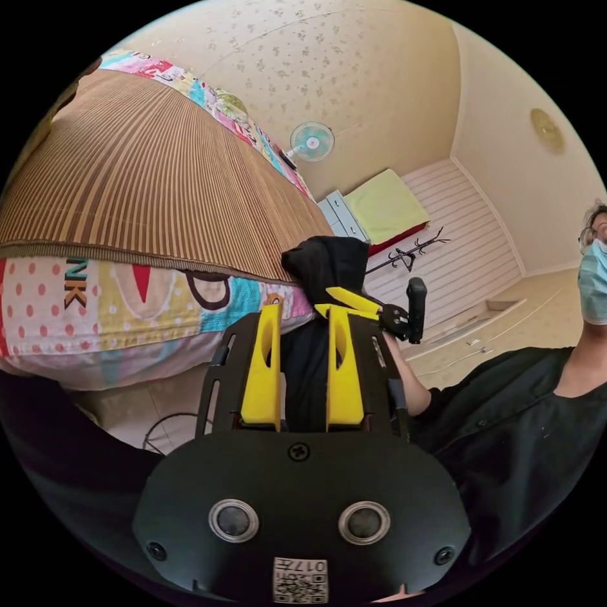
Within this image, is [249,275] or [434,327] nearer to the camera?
[249,275]

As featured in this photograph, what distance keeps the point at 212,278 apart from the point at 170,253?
0.070 m

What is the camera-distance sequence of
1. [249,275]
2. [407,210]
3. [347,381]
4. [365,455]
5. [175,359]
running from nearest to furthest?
1. [365,455]
2. [347,381]
3. [175,359]
4. [249,275]
5. [407,210]

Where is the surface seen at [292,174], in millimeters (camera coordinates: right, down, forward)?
(-96, -1050, 1273)

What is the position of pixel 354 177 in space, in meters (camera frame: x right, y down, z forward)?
(0.745, -1.870, 2.256)

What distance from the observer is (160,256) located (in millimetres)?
170

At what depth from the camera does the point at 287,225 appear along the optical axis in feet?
2.092

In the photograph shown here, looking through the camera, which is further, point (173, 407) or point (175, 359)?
point (173, 407)

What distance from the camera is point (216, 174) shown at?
0.370m

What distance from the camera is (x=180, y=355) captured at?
228mm

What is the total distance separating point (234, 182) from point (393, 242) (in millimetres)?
2585

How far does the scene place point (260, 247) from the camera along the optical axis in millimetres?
400

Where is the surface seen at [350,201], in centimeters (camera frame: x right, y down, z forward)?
(70.5, -154.4, 244.1)

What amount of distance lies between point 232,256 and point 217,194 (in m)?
0.177

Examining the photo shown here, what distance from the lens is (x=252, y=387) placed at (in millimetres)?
70

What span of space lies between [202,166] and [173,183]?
0.506 ft

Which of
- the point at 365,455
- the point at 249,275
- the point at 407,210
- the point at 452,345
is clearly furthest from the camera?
the point at 407,210

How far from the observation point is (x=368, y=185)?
232.9 cm

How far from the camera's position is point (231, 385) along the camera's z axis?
7.0 centimetres

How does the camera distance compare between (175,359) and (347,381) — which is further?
(175,359)

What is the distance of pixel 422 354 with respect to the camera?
5.258 ft

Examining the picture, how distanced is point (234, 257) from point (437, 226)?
3.138 meters

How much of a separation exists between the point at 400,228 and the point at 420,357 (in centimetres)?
173.5
